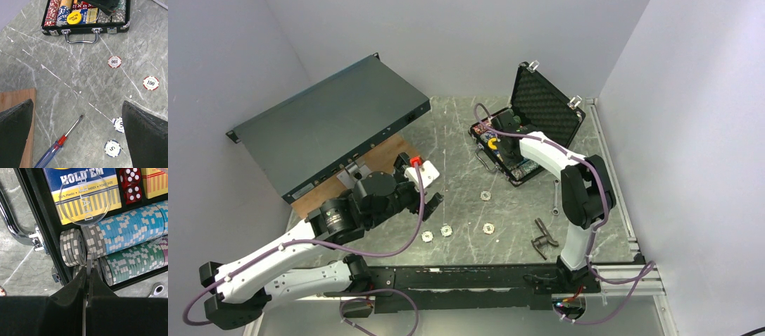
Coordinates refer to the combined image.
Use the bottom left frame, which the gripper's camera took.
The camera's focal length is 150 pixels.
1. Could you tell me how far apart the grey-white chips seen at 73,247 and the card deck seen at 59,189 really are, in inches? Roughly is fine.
About 2 inches.
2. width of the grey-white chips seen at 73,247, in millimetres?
About 25 millimetres.
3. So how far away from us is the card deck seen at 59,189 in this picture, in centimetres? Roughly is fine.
About 14 centimetres.
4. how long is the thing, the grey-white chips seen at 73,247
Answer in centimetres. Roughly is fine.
About 4 centimetres.
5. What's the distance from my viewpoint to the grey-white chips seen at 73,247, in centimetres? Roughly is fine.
About 15 centimetres.
